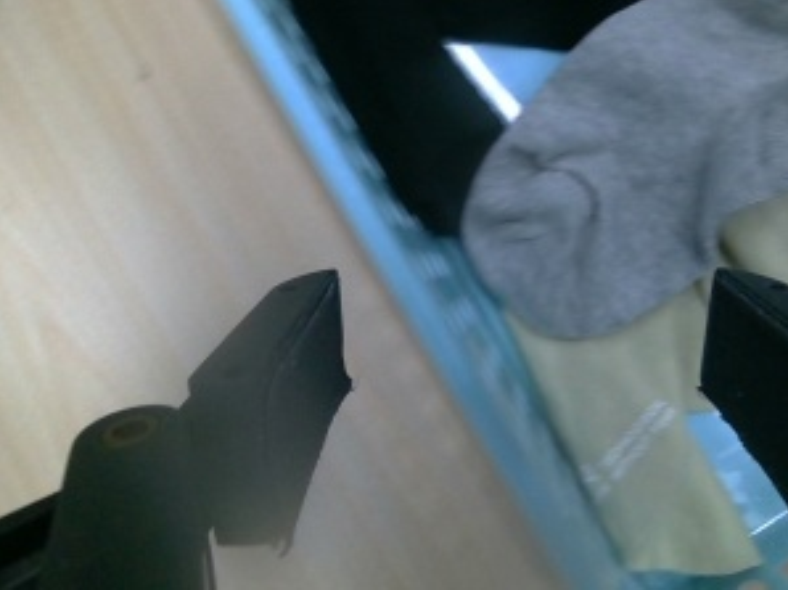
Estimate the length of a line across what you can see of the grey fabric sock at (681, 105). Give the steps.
Actual size ~ 7.0 cm
Edges: (616, 17), (753, 202)
Size in the image = sqrt((753 - 616)**2 + (202 - 17)**2) = 230 px
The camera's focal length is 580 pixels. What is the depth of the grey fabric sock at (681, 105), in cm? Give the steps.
Distance = focal length * actual size / size in the image = 580 * 7.0 / 230 = 17.7 cm
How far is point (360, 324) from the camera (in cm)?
20.4
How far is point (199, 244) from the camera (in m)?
0.207
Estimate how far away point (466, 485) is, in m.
0.201
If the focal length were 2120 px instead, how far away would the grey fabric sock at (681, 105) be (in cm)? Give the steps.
Distance = focal length * actual size / size in the image = 2120 * 7.0 / 230 = 64.5 cm
